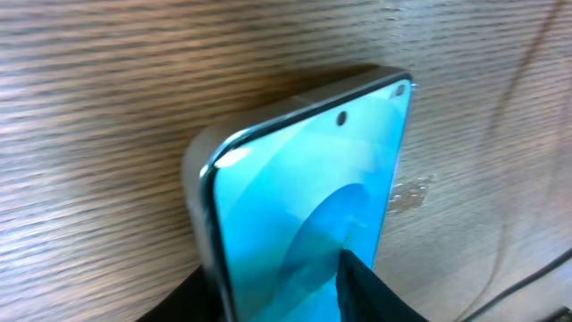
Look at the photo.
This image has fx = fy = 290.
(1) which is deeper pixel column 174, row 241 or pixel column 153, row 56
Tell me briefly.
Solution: The more distant is pixel column 174, row 241.
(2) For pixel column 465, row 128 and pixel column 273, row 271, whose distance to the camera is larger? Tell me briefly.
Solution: Probably pixel column 465, row 128.
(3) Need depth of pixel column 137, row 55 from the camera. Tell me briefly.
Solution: 0.062 meters or so.
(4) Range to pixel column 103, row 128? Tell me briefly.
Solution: 0.066 meters or so.
